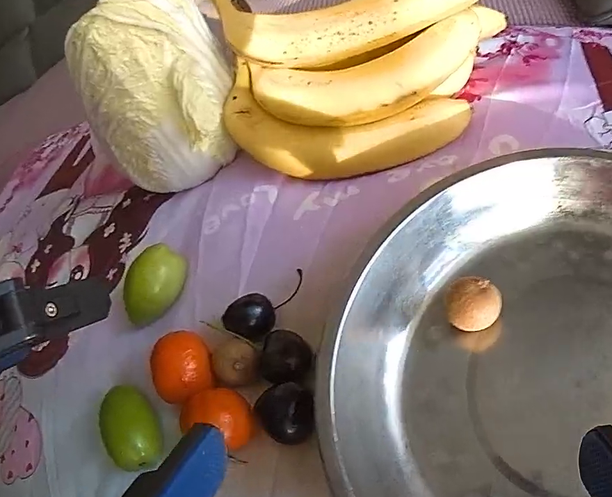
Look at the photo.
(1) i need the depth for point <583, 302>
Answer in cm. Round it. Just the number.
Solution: 18
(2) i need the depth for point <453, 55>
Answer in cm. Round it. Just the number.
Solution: 25
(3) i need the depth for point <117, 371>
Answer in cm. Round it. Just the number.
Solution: 26
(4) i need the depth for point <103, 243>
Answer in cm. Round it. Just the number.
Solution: 35
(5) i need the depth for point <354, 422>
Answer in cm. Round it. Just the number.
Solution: 16
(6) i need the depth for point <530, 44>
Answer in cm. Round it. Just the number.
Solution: 32
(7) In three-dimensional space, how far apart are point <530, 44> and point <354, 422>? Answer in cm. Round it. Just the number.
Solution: 35
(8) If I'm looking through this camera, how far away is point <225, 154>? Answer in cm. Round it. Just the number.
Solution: 33
